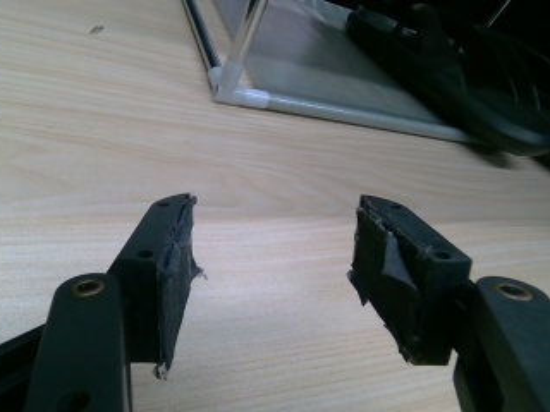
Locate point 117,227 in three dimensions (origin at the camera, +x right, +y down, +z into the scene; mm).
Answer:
(-63, 9, 143)

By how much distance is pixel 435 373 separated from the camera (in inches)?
6.29

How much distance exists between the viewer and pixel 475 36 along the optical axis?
406 millimetres

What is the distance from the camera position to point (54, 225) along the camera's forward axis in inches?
5.21

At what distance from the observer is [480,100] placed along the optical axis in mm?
331

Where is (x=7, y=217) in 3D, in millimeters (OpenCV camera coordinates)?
(-97, 4, 127)

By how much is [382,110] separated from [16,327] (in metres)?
0.286

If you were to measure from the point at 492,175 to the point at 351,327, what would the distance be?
238mm

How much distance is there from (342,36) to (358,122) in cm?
18.0

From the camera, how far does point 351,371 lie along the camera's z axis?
5.64 inches

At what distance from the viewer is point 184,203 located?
0.097 m

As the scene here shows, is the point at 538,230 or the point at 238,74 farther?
the point at 538,230

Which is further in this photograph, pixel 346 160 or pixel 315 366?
pixel 346 160

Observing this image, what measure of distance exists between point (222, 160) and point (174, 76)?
0.263 feet

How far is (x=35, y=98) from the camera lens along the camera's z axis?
0.569 ft

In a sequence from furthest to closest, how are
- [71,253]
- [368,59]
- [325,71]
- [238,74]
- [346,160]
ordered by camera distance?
[368,59]
[325,71]
[346,160]
[238,74]
[71,253]

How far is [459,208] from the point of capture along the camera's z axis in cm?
26.7
